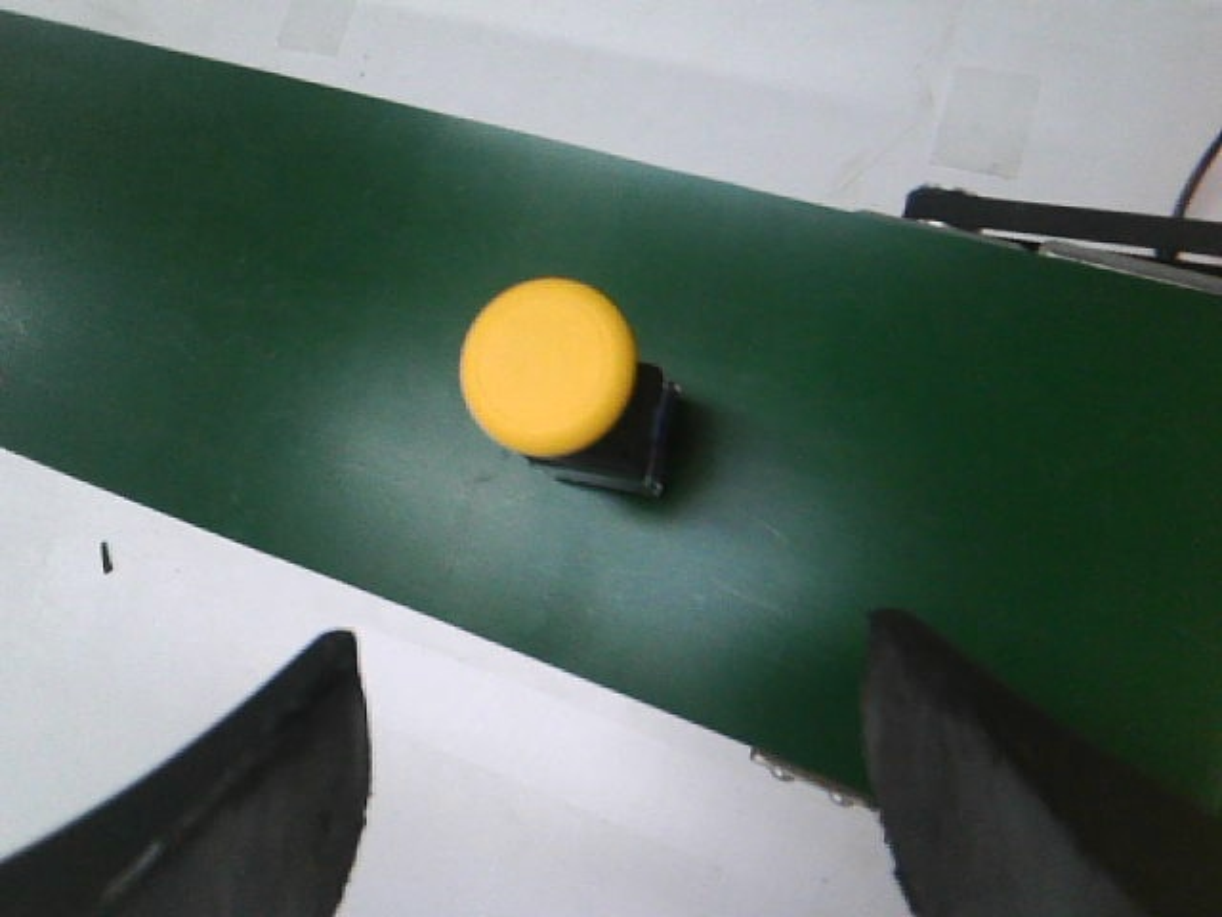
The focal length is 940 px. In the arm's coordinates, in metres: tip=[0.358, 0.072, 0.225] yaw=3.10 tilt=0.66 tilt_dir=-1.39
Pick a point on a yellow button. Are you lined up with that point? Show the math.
Yellow button: pixel (548, 348)
Going straight down, the gripper lands at: (716, 703)
Gap right in the image ≈ -0.022 m
Gap up in the image ≈ 0.065 m
Image right, in the arm's axes = (cos(yaw), sin(yaw)) = (cos(3.10), sin(3.10)) = (-0.999, 0.042)
Image up, in the arm's axes = (-sin(yaw), cos(yaw)) = (-0.042, -0.999)
Move = gap right × image right + gap up × image up = -0.022 × (-0.999, 0.042) + 0.065 × (-0.042, -0.999) = (0.019, -0.066) m
New position = tip + move = (0.358, 0.072) + (0.019, -0.066) = (0.377, 0.006) m
Distance to move = √(0.019² + (-0.066)²) = 0.069 m
Lined up (within 0.02 m)? 0.069 ≥ 0.02, so no
